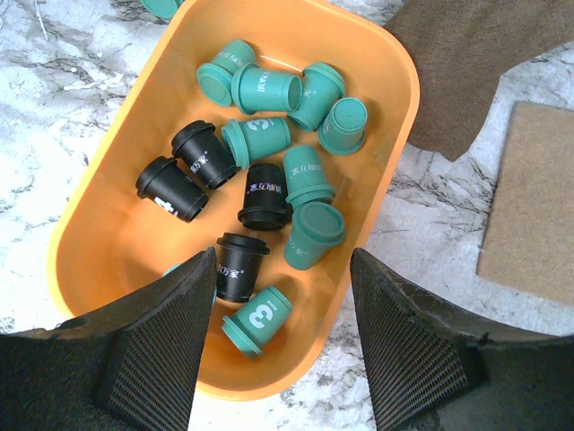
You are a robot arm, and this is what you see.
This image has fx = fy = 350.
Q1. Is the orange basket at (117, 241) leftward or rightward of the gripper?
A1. Left.

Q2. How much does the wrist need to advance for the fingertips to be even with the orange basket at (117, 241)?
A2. About 2.5 in.

